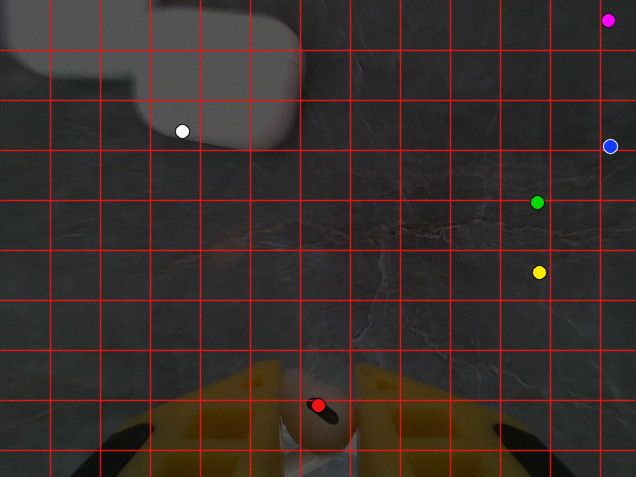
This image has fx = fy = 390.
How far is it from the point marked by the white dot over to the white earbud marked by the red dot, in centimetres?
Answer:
10.4
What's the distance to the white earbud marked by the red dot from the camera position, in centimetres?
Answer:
8.3
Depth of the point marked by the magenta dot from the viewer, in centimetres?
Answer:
11.9
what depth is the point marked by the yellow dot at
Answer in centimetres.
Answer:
12.8
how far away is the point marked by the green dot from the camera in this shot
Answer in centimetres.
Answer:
12.7
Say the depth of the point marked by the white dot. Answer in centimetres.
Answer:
13.8
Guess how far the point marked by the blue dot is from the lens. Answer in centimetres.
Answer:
12.1
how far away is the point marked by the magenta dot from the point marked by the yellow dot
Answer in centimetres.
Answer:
8.1
